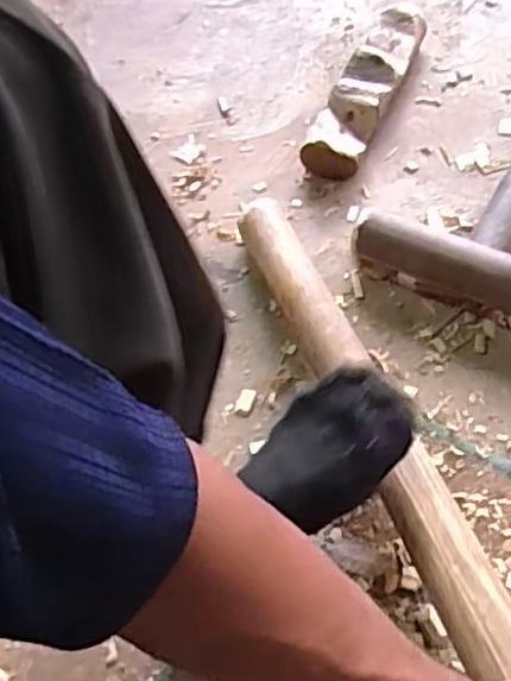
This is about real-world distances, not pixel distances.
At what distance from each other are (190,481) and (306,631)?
0.296ft

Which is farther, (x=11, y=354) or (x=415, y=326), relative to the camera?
(x=415, y=326)

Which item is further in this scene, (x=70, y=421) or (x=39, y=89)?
(x=39, y=89)

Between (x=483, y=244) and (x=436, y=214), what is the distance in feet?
0.39

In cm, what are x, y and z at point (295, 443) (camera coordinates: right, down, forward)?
(3.2, 7.4, 53.9)

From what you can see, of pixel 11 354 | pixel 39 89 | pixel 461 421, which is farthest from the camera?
pixel 461 421

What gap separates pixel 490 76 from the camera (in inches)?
35.79

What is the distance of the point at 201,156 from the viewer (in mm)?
879

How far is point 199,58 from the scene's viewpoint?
3.222ft

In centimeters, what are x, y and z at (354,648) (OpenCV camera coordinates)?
(4.9, 14.3, 34.9)

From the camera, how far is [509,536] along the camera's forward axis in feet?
1.96

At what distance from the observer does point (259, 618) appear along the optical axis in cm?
31.7

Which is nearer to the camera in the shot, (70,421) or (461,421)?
(70,421)

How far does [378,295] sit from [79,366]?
51.4 cm

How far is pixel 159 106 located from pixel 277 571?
761 mm

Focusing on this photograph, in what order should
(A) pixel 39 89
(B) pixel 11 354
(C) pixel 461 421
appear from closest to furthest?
(B) pixel 11 354, (A) pixel 39 89, (C) pixel 461 421

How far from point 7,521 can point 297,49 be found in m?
0.89

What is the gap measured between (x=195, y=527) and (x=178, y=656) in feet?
0.27

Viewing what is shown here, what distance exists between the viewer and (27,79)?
279mm

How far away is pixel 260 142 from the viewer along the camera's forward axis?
89.0cm

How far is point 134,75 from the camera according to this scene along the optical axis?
3.202 ft

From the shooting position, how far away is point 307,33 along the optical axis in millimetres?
999

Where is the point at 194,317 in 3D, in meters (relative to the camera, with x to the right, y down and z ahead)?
(-0.030, -0.013, 0.389)
